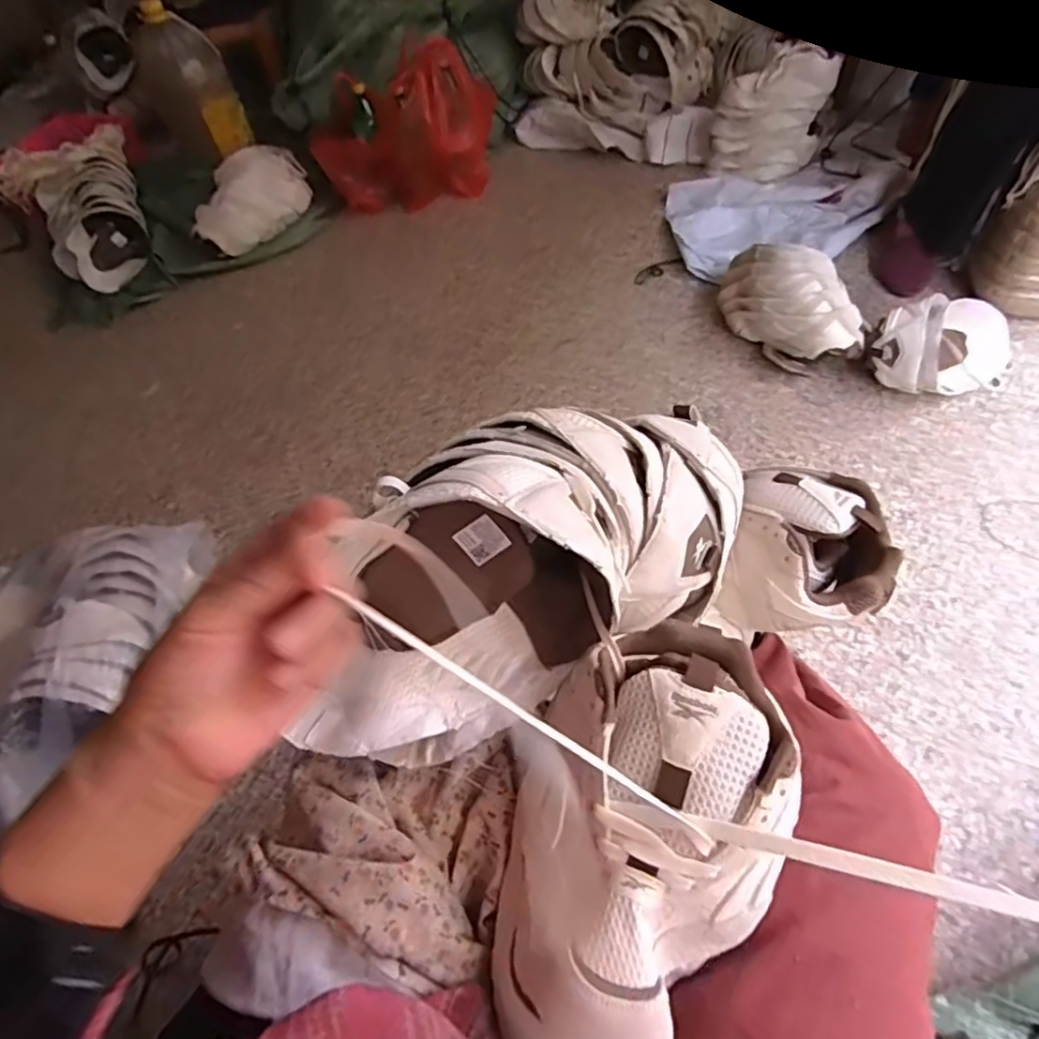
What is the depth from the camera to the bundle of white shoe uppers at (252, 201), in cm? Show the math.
Opposite edges: (198, 236), (298, 161)
Physical size parallel to the image plane ≈ 28.6 cm
Size in pixels = √((298 - 198)² + (236 - 161)²) = 125 px
Focal length ≈ 640 px
Depth = focal length × physical size / size in pixels = 640 × 28.6 / 125 = 146.4 cm
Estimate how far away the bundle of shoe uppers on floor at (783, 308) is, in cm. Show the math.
Opposite edges: (718, 308), (858, 308)
Physical size parallel to the image plane ≈ 24.3 cm
Size in pixels = 858 - 718 = 140 px
Depth = focal length × physical size / size in pixels = 640 × 24.3 / 140 = 111.1 cm
